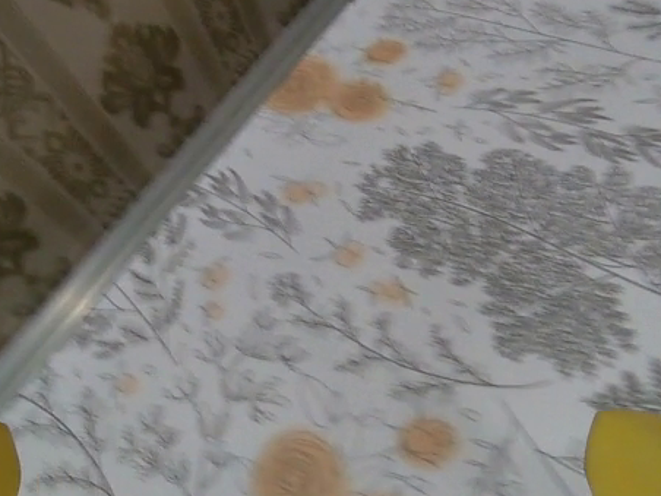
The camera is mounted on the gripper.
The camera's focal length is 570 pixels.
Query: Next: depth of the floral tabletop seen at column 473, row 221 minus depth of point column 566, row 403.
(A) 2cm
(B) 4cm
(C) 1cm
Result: (B) 4cm
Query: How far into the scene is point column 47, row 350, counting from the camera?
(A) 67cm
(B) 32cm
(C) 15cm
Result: (B) 32cm
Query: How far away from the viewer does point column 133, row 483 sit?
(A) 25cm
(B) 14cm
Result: (A) 25cm
